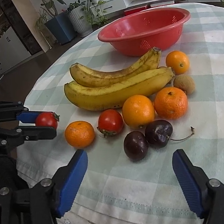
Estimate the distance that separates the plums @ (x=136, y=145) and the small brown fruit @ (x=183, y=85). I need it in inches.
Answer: about 3.7 inches
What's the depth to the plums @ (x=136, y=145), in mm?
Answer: about 148 millimeters
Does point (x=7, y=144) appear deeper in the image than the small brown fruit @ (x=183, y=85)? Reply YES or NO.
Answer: NO
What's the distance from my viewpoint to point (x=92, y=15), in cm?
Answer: about 195.9 centimeters
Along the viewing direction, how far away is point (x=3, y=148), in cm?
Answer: about 13.5 centimeters
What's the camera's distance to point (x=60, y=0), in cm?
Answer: about 194.2 centimeters
